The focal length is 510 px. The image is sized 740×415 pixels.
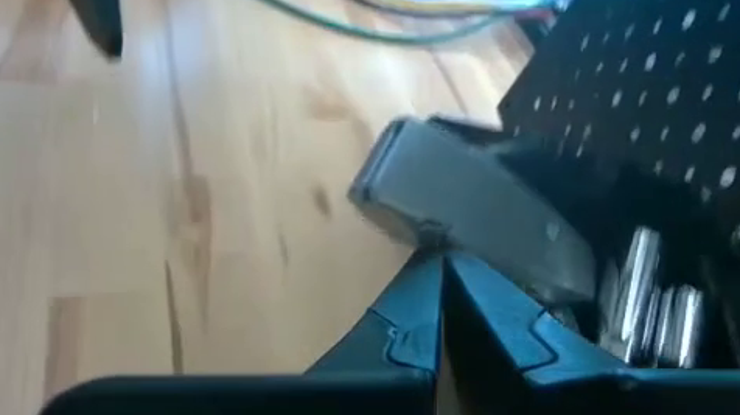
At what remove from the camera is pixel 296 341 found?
0.24 meters

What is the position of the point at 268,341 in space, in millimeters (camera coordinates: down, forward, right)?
(60, 237, -46)

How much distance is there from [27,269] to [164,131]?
100 mm

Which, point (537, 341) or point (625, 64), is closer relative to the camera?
point (537, 341)

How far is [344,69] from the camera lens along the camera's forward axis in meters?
0.38

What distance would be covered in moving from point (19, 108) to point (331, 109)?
17.2 cm

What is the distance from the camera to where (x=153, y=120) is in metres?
0.29

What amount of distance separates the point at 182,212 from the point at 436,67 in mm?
251

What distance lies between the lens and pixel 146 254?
0.24 metres

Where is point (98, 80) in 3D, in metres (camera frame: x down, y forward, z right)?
(-0.073, 0.296, -0.153)

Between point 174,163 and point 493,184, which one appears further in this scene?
point 174,163

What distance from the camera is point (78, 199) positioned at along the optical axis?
0.816 ft

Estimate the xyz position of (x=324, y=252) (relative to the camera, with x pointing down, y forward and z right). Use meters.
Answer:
(0.024, 0.275, -0.024)

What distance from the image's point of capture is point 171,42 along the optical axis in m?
0.33

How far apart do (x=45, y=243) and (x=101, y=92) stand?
0.10 metres

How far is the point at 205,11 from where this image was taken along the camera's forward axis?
365mm

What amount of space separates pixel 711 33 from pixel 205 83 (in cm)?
27.9

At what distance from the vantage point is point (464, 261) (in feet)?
0.31

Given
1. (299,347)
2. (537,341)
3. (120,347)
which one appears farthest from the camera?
(299,347)

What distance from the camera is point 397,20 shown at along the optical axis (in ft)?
1.47

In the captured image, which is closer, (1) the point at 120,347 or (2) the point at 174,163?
(1) the point at 120,347

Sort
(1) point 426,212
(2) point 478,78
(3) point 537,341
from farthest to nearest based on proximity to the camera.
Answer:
(2) point 478,78
(1) point 426,212
(3) point 537,341

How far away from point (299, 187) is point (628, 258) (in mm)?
179
